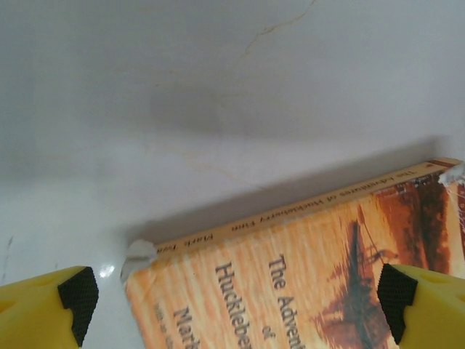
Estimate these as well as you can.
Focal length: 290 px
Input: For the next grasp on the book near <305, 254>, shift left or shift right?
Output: I'd say right.
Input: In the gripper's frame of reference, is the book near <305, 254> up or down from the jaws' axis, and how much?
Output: The gripper should go 2.0 centimetres down.
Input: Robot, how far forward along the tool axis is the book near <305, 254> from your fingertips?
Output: It's 3.5 centimetres.
